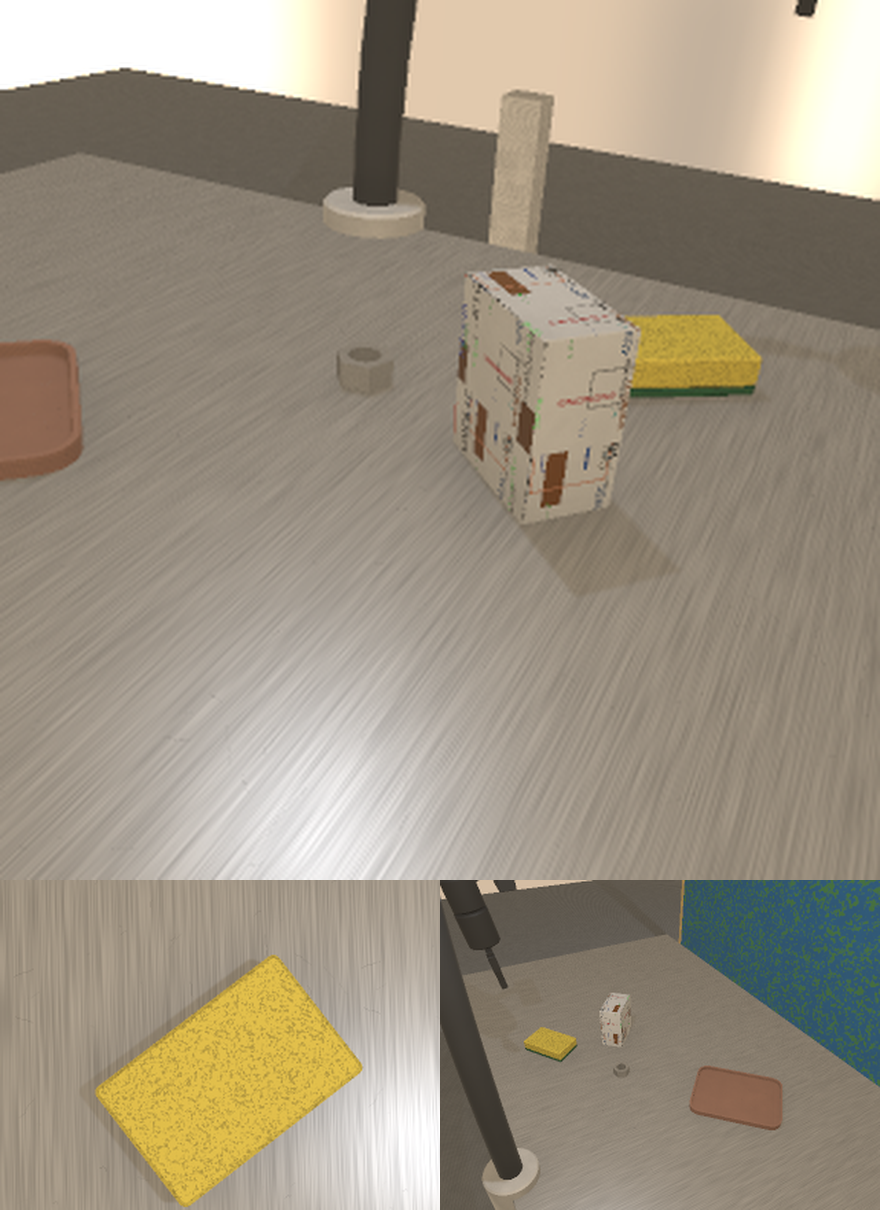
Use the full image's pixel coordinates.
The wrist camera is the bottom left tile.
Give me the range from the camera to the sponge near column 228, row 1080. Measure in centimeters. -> ~34.6 cm
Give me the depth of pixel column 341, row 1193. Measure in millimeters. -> ~366 mm
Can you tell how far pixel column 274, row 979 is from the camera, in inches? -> ~13.8 in
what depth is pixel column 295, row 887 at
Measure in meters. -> ~0.383 m
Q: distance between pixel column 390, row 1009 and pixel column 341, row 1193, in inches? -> ~3.7 in
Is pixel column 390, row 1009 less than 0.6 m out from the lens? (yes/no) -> yes
